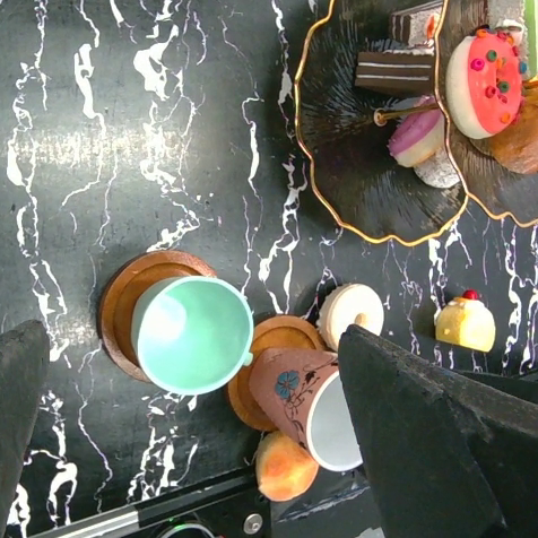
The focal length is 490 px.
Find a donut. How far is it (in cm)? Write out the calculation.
Location: (485, 68)
Edge pixels: (476, 137), (492, 31)
Size in the image = √((492 - 476)² + (137 - 31)²) = 107 px
True size ≈ 6.9 cm
Distance from the camera = focal length · true size / size in the image = 490 · 6.9 / 107 = 31.6 cm
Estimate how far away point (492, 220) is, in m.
0.574
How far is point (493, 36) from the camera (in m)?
0.321
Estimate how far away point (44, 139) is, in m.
0.351
